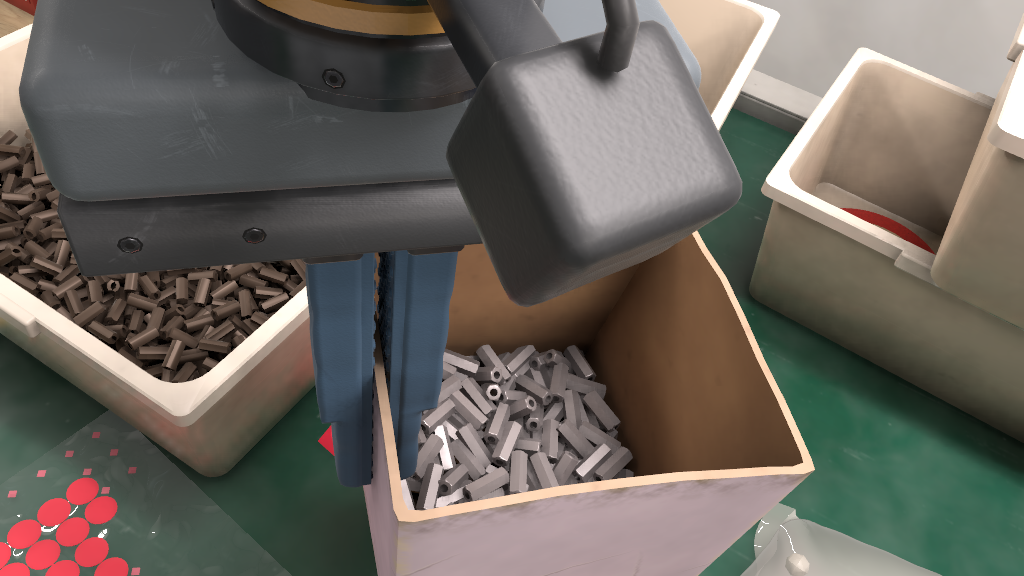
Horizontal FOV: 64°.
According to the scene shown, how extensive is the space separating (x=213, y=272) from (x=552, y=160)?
43.9 cm

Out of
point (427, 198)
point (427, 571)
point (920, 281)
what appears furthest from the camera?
point (920, 281)

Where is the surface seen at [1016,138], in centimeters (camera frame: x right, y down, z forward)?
(24.2, -7.2, 39.7)

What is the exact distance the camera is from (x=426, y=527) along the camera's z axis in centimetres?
21.7

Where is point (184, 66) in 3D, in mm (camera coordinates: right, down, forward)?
(-58, -39, 145)

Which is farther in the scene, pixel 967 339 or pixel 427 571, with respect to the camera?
pixel 967 339

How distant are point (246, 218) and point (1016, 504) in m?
0.561

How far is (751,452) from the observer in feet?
0.927

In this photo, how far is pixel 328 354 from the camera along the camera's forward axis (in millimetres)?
227

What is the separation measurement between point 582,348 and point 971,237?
0.231 m

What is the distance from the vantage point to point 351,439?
0.864ft

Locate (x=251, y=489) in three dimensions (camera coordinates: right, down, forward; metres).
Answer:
(-0.152, 0.117, 0.482)

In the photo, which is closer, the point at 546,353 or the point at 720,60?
the point at 546,353

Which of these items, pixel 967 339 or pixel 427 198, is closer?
pixel 427 198

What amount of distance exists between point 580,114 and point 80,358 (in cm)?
38.1

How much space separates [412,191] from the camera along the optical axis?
0.174 m

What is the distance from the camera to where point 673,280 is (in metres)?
0.331

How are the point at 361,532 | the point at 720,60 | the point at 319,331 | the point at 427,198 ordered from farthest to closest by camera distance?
the point at 720,60
the point at 361,532
the point at 319,331
the point at 427,198

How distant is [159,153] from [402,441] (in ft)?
0.476

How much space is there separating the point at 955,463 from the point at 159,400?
1.641 ft

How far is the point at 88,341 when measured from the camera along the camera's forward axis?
1.290 ft

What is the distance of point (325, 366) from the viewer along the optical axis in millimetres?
231

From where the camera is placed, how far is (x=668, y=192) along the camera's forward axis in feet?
0.285
